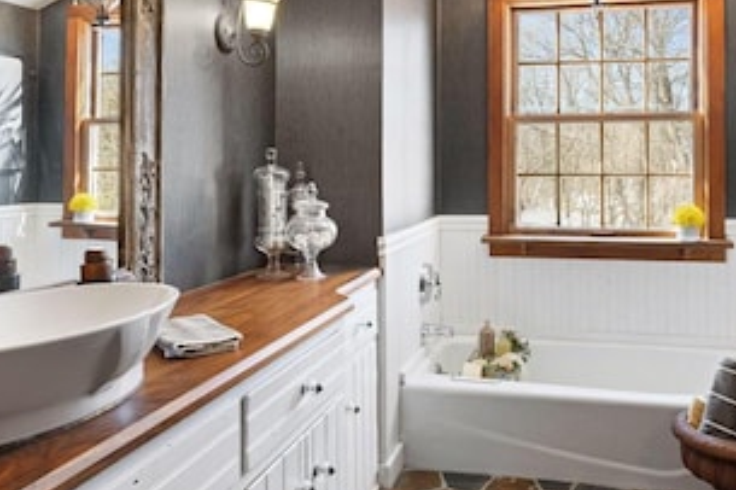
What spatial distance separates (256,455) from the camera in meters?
1.61

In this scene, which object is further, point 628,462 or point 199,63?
point 628,462

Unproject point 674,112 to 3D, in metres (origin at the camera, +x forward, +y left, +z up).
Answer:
(3.27, -1.62, 0.70)

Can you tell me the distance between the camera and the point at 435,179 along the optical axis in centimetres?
363

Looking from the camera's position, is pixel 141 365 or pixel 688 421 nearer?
pixel 141 365

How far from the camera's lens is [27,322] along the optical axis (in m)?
1.40

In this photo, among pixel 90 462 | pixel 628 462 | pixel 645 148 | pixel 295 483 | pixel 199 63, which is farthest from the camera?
pixel 645 148

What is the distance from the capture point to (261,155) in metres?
2.76

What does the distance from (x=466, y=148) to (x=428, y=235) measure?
1.80ft

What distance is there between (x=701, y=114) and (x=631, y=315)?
111 centimetres

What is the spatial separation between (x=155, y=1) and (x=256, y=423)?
1.26 meters

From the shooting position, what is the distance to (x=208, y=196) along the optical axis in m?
2.40

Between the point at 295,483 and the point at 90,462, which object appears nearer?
the point at 90,462

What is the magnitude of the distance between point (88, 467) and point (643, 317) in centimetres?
295

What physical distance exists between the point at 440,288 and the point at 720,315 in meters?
1.45

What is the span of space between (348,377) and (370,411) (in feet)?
1.35

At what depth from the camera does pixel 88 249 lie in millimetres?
1848

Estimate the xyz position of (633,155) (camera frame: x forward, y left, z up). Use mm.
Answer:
(3371, -1428, 481)

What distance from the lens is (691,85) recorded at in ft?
10.6

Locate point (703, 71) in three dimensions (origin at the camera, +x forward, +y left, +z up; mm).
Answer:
(3159, -1739, 896)

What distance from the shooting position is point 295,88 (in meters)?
2.77

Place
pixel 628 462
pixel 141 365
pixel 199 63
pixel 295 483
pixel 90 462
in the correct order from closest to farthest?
pixel 90 462, pixel 141 365, pixel 295 483, pixel 199 63, pixel 628 462

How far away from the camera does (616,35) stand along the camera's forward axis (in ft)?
10.9
